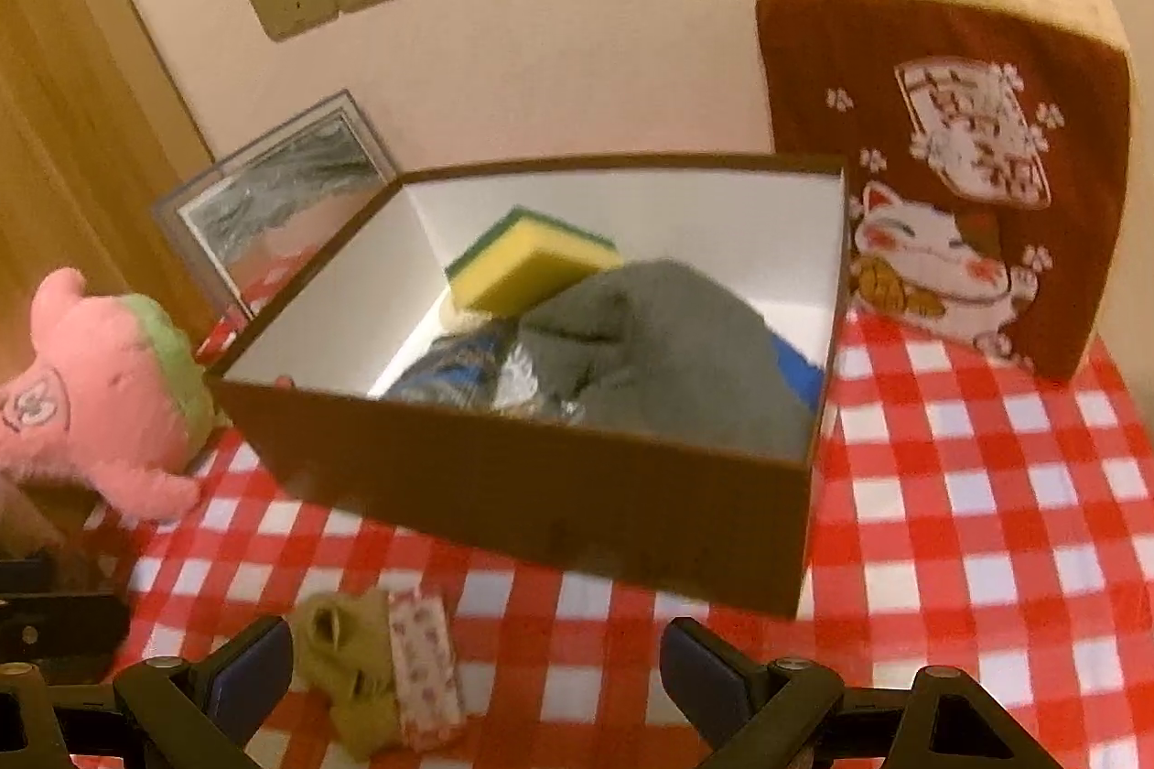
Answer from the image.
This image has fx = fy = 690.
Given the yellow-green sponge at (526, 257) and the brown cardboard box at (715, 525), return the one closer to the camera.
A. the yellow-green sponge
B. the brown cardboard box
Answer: B
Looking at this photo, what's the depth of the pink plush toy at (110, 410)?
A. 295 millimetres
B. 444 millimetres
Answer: B
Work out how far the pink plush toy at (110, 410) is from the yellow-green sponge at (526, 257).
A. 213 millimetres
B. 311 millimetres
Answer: B
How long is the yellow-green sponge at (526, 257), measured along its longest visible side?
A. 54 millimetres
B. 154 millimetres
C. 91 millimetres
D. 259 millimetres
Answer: C
